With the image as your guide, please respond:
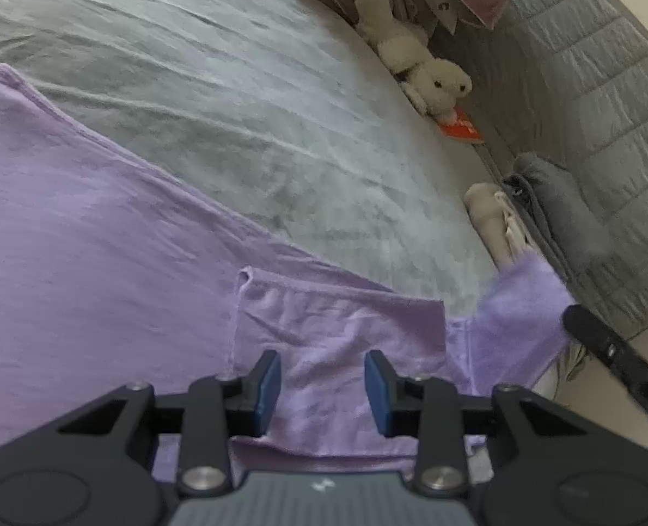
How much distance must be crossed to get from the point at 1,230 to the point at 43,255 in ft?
0.064

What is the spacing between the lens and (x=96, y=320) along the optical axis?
5.08 inches

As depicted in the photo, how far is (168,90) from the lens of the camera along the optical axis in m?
0.234

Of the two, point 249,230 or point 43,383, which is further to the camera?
point 249,230

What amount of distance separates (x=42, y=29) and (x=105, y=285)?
0.177m

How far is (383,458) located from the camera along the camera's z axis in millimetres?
195

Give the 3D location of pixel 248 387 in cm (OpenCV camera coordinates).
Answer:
(-2.1, 3.4, 10.6)

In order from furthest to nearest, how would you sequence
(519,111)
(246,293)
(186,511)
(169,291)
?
(519,111), (246,293), (169,291), (186,511)

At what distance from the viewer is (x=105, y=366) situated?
0.123 m

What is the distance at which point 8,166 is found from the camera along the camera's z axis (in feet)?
0.406

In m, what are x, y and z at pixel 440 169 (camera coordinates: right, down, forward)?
(0.184, -0.148, 0.614)

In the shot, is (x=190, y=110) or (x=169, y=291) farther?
(x=190, y=110)

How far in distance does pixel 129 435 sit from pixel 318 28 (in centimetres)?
63.7

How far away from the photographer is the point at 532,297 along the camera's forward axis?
0.249 meters

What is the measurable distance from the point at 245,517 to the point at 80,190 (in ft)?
0.485

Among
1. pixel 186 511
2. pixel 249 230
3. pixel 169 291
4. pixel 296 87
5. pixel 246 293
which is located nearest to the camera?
pixel 186 511

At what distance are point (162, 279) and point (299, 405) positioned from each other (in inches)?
3.26

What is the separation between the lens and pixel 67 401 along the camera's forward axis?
4.20 inches

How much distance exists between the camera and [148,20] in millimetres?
257

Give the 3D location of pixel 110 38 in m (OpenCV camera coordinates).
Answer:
(-0.141, -0.149, 0.214)

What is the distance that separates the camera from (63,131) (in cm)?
15.2

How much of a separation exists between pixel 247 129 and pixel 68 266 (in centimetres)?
17.6
